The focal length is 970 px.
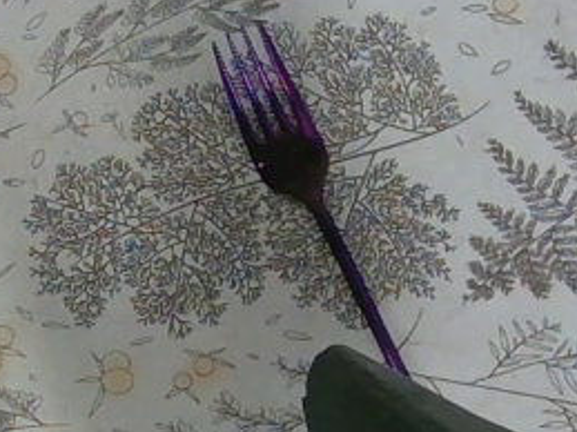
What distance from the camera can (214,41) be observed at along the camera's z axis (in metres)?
0.344

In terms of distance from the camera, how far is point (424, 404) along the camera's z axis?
0.398 ft

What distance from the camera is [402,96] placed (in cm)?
34.7

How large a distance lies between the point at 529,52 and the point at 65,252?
169mm

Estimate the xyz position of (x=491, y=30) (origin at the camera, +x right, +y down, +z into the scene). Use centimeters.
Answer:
(6.4, -6.2, 35.1)

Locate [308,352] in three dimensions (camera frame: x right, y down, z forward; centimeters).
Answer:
(0.5, 4.6, 33.7)

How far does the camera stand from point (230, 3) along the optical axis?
0.346 metres

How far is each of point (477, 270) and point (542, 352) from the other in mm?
33

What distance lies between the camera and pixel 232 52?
0.344 m

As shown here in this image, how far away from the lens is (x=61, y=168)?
337 millimetres

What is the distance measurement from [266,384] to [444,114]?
10.8cm

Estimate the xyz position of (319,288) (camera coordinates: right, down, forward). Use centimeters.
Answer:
(0.9, 2.5, 33.9)

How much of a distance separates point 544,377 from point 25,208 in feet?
0.597

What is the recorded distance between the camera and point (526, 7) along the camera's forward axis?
353 mm

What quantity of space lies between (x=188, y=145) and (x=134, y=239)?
1.48 inches

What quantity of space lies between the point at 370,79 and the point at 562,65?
61mm

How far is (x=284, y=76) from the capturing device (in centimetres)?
34.0

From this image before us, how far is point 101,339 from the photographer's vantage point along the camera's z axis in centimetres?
33.2
